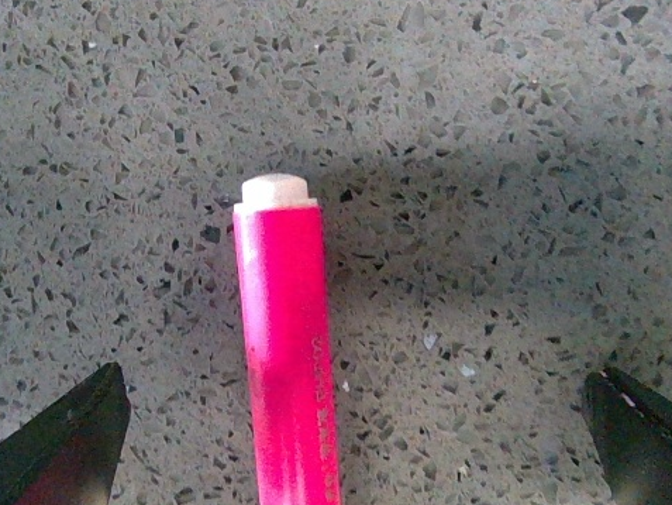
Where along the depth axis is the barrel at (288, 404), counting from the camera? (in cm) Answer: The camera sees the barrel at (288, 404) at a depth of 9.5 cm.
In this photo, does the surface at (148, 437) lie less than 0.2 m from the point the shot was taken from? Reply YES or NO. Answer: YES
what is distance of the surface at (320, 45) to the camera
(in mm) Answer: Seen from the camera, the surface at (320, 45) lies at a depth of 101 mm.
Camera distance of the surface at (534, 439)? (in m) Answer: From the viewpoint of this photo, the surface at (534, 439) is 0.105 m away.
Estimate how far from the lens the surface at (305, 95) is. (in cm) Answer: From the viewpoint of this photo, the surface at (305, 95) is 10.2 cm away.
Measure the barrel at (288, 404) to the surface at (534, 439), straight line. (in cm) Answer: The direct distance between the barrel at (288, 404) and the surface at (534, 439) works out to 4.7 cm.
